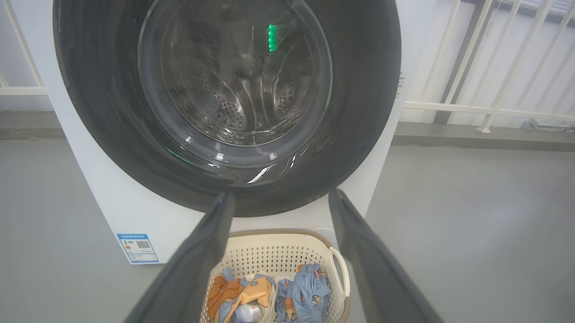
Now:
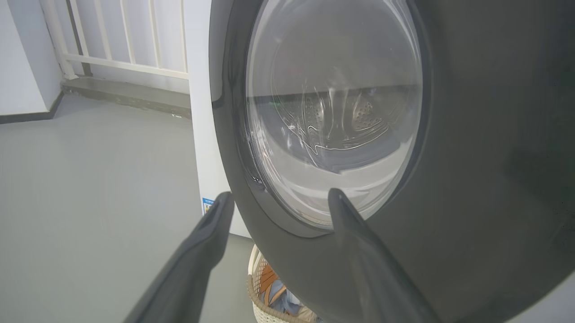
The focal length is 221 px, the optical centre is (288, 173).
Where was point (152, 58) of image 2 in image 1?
[31, 77]
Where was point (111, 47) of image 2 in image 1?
out of view
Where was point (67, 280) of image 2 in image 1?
out of view
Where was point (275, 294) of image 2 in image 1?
[223, 320]
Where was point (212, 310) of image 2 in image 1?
out of view
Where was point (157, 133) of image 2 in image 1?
[56, 165]
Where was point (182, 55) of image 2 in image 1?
hidden
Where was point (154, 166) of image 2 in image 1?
[56, 207]
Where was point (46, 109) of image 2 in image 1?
out of view
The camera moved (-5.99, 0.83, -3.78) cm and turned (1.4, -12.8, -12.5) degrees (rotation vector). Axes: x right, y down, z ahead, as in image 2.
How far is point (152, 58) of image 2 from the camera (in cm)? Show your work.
Match in image 1: (31, 77)
Lens distortion: too large to triangulate
Depth ≈ 117.9 cm
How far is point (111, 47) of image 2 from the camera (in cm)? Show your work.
Match in image 1: out of view, so can't triangulate
Depth ≈ 117.5 cm
